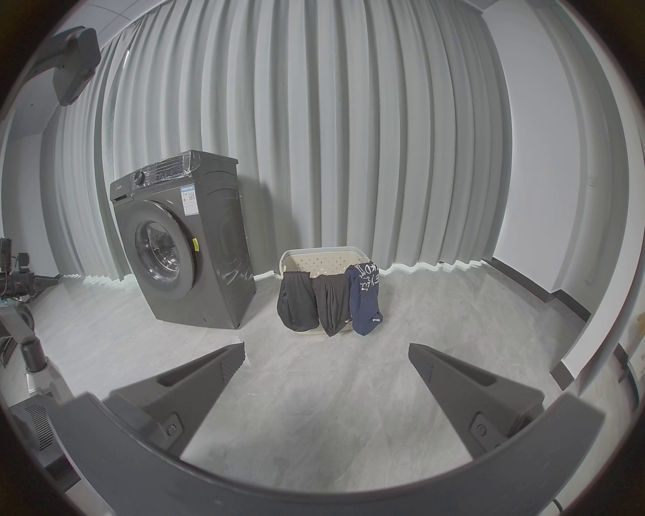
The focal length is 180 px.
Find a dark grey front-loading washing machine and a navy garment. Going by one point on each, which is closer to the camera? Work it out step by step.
Dark grey front-loading washing machine: pixel (178, 210), depth ≈ 54.6 cm
Navy garment: pixel (361, 274), depth ≈ 63.8 cm
Compare the depths: 54.6 < 63.8
Answer: dark grey front-loading washing machine
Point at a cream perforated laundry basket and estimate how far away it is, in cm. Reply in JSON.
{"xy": [319, 260], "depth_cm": 90.6}
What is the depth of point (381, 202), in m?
1.171
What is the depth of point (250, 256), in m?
1.218
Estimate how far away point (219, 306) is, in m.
0.736
